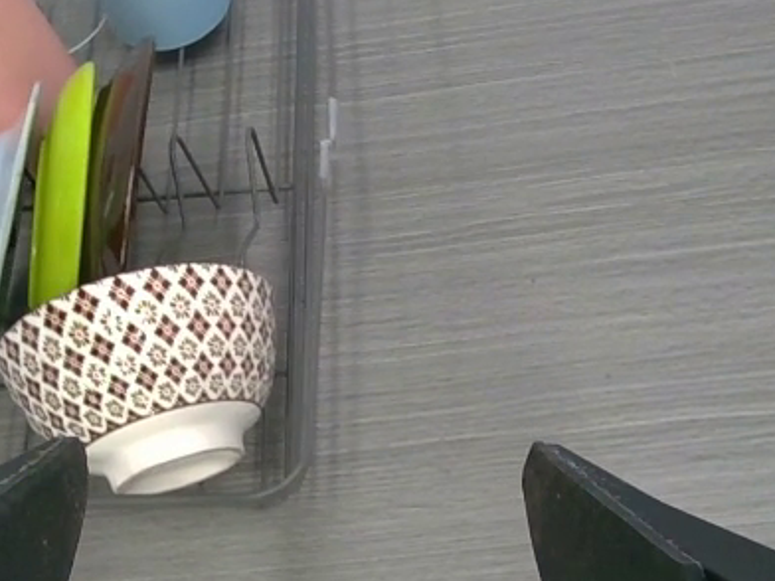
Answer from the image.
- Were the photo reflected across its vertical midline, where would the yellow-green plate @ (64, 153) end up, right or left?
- right
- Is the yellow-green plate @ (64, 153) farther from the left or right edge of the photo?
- right
